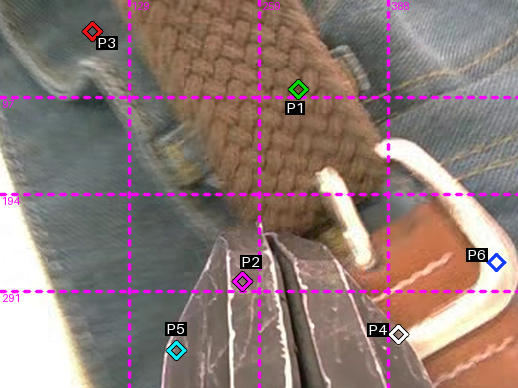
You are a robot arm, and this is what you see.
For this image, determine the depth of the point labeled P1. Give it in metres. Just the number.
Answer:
0.105
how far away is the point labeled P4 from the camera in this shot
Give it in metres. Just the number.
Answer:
0.071
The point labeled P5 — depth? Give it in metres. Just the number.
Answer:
0.067
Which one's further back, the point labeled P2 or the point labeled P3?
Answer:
point labeled P3
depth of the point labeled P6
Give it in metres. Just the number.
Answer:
0.098
